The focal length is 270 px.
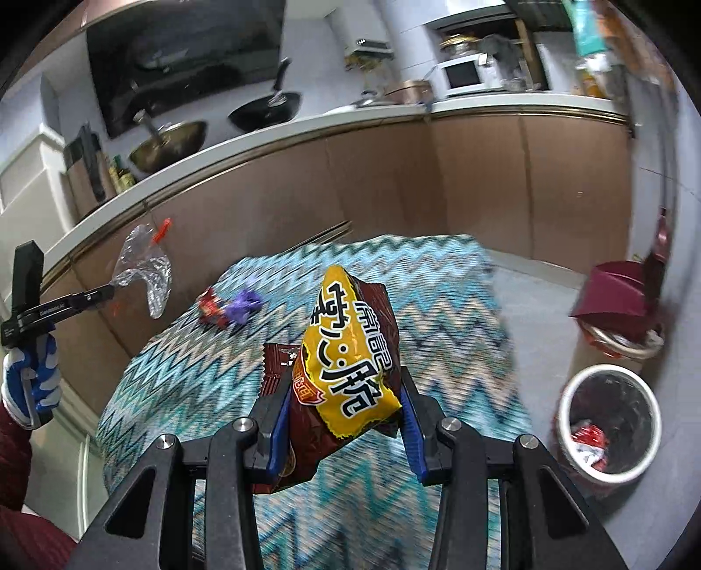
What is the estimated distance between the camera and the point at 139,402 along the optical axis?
1.051 feet

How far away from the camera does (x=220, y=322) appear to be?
0.429 m

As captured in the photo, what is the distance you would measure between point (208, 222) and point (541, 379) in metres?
1.049

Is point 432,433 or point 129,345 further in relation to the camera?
point 129,345

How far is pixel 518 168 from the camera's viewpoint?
803 millimetres

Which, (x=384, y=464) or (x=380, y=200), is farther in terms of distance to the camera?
(x=380, y=200)

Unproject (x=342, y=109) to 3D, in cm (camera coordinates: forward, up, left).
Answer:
(108.4, 97.2, 1.9)

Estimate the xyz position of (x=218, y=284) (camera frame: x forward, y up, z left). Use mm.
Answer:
(615, 51, 317)

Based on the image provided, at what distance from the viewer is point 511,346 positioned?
0.835 ft

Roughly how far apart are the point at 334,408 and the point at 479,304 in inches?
10.95

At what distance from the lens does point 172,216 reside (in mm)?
560

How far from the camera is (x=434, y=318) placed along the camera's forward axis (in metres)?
0.310

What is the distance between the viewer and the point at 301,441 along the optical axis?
0.284ft

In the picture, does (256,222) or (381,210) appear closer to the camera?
(256,222)

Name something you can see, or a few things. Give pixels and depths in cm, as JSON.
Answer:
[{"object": "purple scrap", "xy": [245, 302], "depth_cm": 43.0}, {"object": "yellow-and-brown snack bag", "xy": [350, 359], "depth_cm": 8.9}]

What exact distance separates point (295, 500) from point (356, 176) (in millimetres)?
918

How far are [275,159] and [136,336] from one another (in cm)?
63.9

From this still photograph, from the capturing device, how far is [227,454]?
0.199 feet
